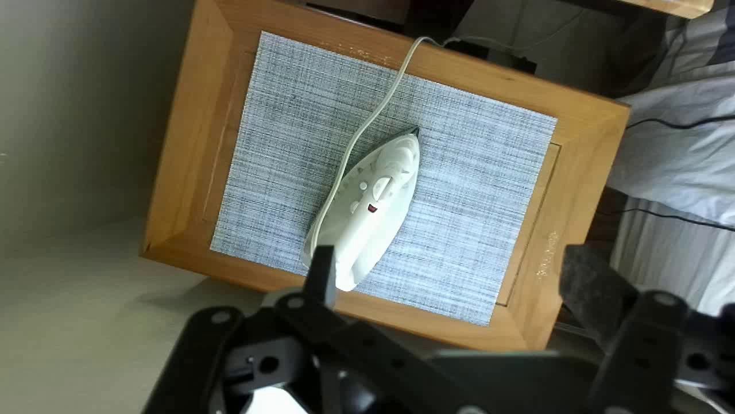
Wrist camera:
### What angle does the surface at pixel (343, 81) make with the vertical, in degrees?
approximately 89 degrees

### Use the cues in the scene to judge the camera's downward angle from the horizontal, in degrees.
approximately 83 degrees

